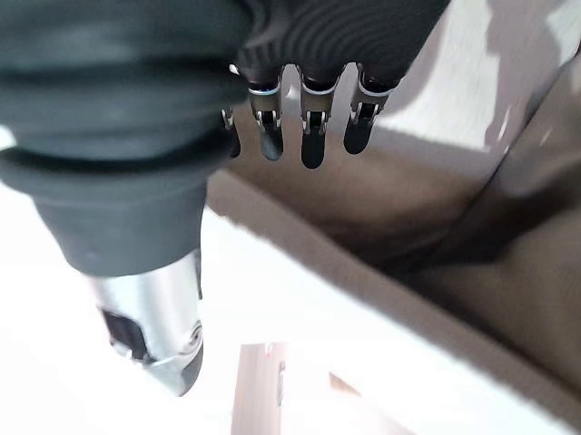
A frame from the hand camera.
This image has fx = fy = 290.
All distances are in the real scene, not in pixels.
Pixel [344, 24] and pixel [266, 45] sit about 0.8 in from each other.
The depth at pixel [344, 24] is 2.9 in.
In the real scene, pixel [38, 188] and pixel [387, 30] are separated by 3.7 in, point to point.
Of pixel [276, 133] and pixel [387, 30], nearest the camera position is pixel [387, 30].
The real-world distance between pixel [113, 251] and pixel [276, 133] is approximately 4.4 in.
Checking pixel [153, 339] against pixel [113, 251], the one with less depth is pixel [113, 251].
